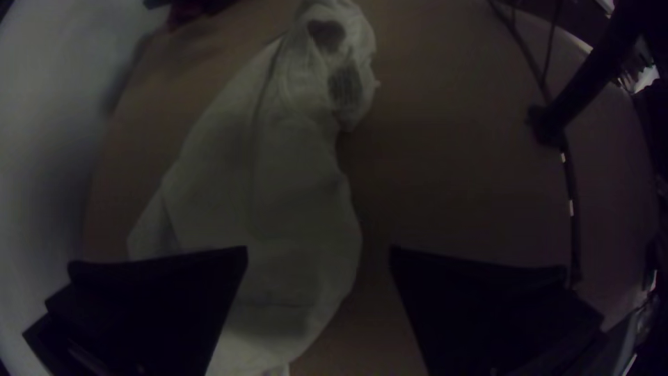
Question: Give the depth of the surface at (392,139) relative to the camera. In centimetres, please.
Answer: 20.5cm or so.

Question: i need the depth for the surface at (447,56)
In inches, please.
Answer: 8.3in.

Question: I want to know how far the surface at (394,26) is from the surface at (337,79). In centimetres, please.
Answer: That's roughly 14.8cm.

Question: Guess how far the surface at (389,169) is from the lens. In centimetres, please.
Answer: About 19.9cm.

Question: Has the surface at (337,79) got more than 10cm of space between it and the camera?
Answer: yes

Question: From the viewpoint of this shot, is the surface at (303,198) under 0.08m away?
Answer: no

